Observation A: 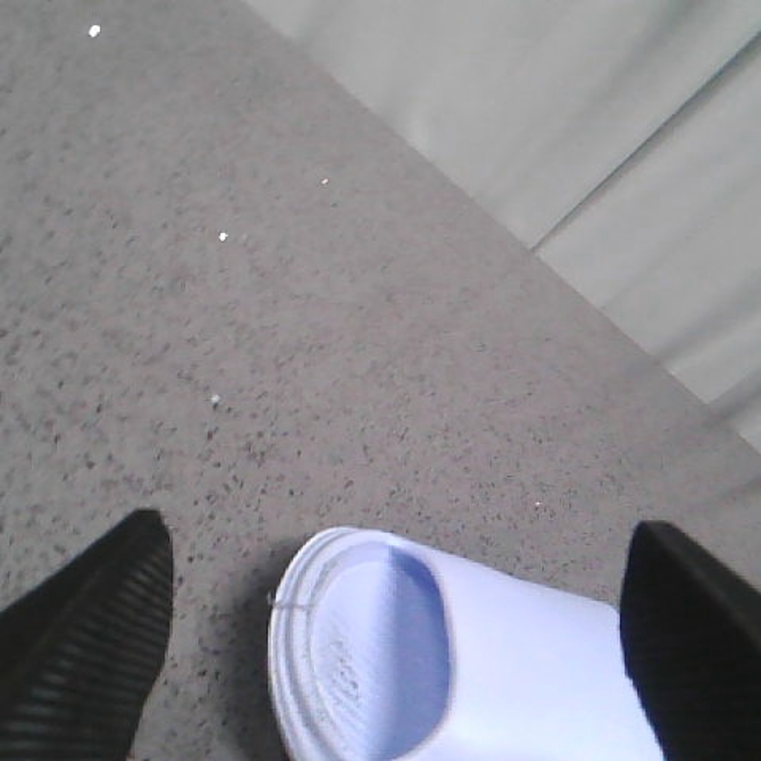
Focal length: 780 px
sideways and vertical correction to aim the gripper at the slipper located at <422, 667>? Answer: Move the gripper 0.6 centimetres to the right and 10.1 centimetres down.
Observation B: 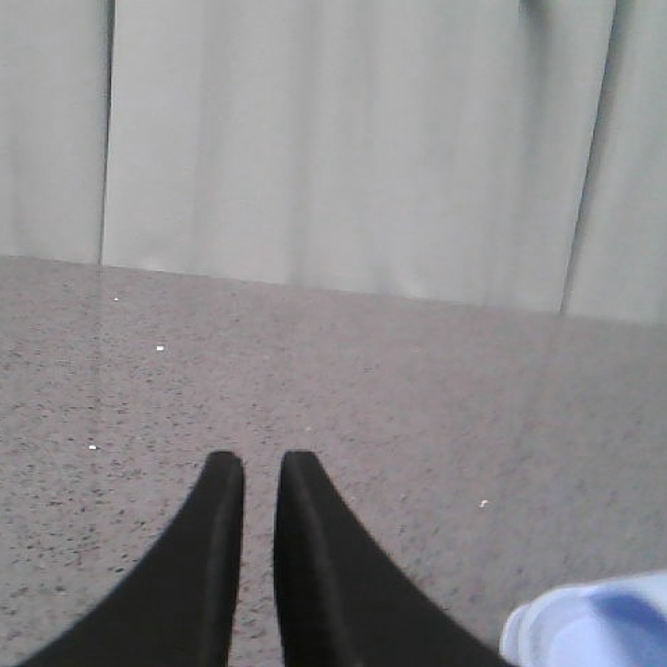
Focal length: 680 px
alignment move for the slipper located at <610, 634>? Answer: Shift 11.6 centimetres to the right and 11.0 centimetres down.
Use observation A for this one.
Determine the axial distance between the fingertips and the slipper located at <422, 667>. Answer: Around 9.0 centimetres forward.
